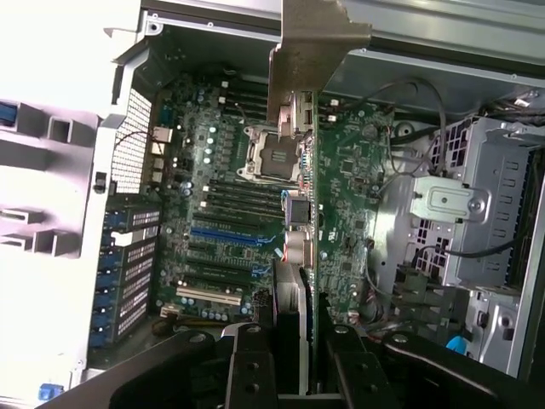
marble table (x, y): not found
line length the green motherboard @ column 213, row 187 to pixel column 31, row 130: 25.7cm
pixel column 166, row 357 camera range: 9.0cm
